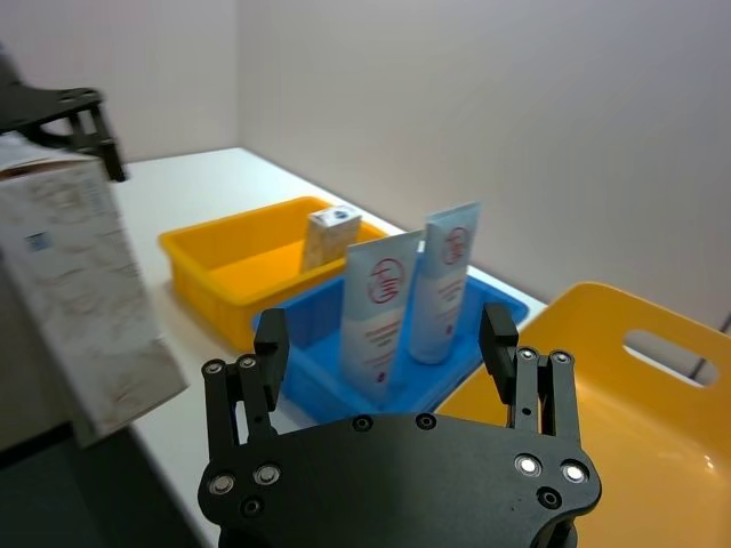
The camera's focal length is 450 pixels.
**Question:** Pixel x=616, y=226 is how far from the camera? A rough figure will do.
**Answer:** ~49 centimeters.

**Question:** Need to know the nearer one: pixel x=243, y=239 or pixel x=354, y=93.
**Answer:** Pixel x=243, y=239.

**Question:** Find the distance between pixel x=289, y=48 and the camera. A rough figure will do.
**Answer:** ~80 centimeters.

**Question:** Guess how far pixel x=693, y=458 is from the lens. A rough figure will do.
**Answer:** ~41 centimeters.

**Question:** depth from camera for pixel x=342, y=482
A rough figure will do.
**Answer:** ~11 centimeters.

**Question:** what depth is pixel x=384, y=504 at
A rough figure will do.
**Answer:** ~10 centimeters.

